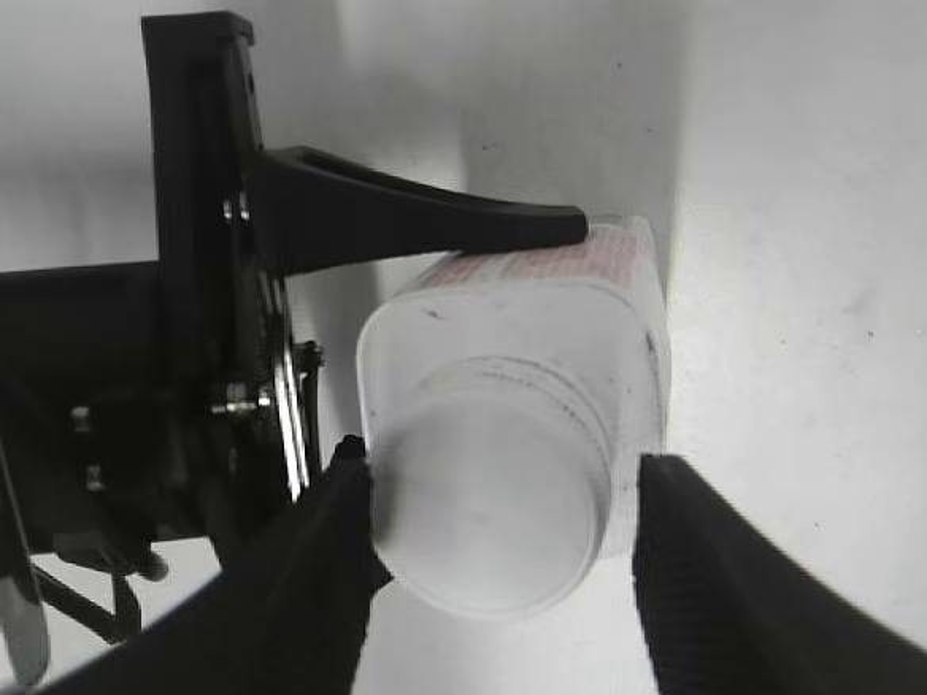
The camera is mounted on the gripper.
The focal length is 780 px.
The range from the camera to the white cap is 110 mm.
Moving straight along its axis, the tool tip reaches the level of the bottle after 9 mm.
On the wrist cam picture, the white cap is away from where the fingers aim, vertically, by 12 mm up.
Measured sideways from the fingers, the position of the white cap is 2 mm to the left.
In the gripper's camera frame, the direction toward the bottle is up.
